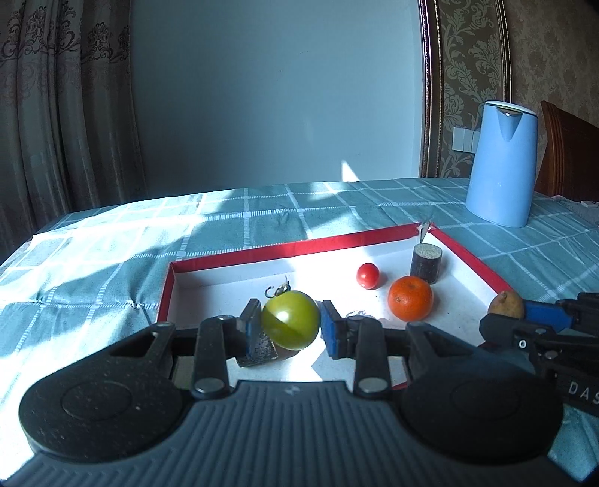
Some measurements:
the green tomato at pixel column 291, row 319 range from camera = 141 mm.
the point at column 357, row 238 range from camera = 322 mm.
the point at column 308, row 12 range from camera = 816 mm.
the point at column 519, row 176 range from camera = 375 mm.
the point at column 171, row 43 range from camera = 898 mm.
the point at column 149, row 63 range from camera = 938 mm.
